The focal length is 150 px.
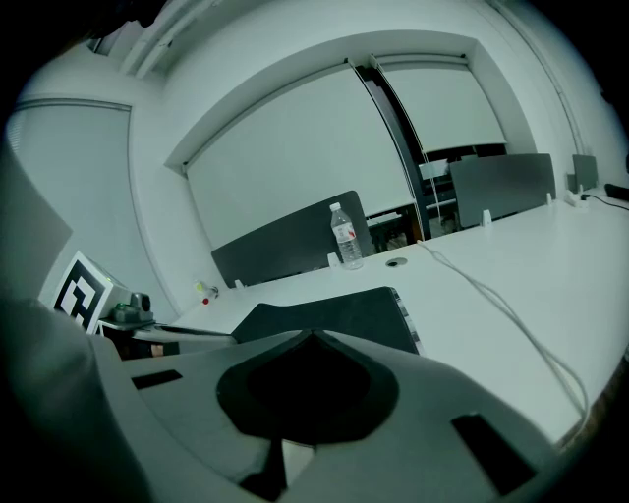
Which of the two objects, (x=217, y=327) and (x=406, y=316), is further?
(x=217, y=327)

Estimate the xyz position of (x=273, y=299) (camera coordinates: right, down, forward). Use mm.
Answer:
(-143, 160, 496)

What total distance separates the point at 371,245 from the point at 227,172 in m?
0.893

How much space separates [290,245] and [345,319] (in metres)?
0.396

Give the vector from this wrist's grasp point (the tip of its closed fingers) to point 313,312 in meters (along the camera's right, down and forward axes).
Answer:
(0.003, 0.089, 0.232)

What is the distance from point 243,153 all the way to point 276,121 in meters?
0.257

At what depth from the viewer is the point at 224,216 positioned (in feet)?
2.766

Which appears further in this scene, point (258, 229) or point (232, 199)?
point (232, 199)

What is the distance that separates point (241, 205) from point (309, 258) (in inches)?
21.35

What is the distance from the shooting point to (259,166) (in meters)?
0.706

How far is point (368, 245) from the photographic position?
52.1cm

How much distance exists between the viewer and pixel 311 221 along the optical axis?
0.550m

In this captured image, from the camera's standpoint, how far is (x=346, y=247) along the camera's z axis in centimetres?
47.5

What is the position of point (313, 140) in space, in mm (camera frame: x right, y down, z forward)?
(-8, -543, 618)

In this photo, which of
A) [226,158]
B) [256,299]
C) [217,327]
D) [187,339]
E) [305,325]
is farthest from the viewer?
[226,158]

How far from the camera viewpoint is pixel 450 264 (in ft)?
0.973

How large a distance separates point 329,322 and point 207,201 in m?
1.048

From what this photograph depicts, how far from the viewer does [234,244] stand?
670mm

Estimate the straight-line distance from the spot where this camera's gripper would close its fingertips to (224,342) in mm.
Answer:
89

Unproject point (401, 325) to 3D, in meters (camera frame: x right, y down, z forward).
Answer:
(0.144, 0.121, 0.213)

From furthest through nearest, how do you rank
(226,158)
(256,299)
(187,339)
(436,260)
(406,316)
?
(226,158)
(256,299)
(436,260)
(406,316)
(187,339)

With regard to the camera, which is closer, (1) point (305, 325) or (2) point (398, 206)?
(1) point (305, 325)

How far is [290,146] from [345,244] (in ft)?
1.897

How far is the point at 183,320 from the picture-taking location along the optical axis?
562mm

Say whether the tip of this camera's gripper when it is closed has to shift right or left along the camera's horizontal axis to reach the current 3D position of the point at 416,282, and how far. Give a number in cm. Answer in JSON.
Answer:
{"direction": "right", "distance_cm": 24.1}

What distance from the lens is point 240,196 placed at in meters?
0.782

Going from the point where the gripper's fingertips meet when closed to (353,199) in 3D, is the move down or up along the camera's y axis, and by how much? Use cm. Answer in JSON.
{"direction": "up", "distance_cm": 23.9}
